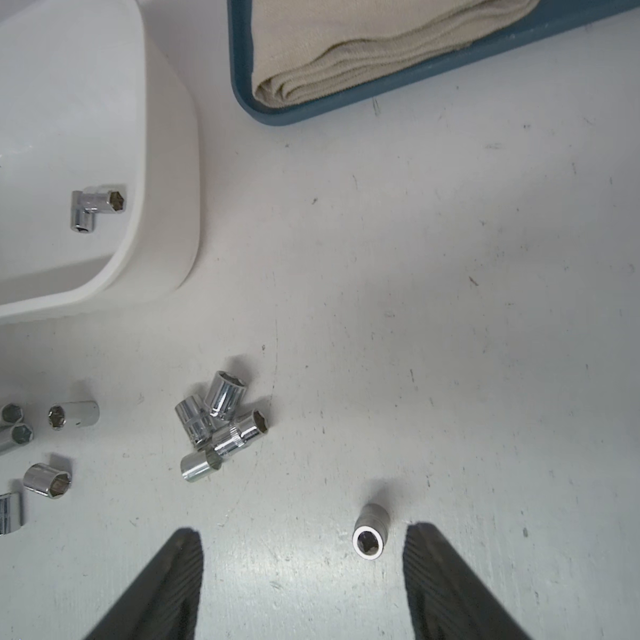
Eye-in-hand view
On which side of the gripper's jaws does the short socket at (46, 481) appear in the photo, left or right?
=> left
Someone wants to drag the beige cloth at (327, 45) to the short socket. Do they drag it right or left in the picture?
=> left
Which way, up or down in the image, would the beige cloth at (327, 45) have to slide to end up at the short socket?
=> down
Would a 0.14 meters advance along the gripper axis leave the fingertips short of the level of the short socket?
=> No.
